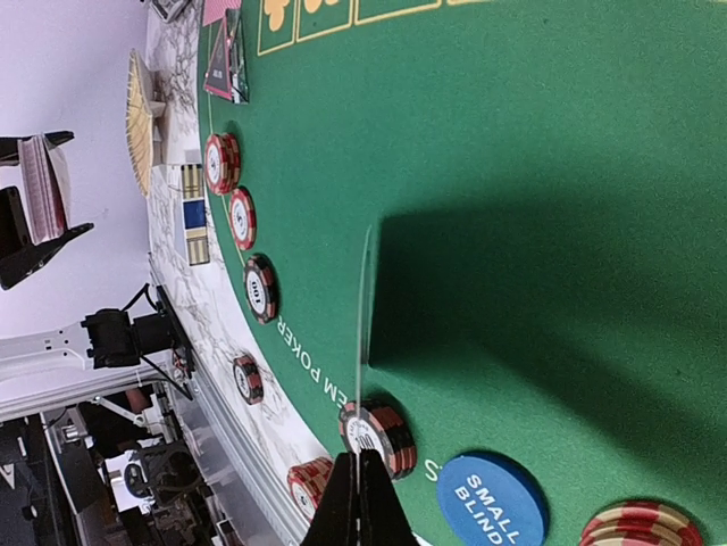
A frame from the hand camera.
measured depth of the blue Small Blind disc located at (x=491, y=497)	4.4 inches
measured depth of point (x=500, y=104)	3.6 inches
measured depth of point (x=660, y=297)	2.7 inches
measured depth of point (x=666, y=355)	2.7 inches
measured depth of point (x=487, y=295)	4.3 inches
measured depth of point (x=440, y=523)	5.6 inches
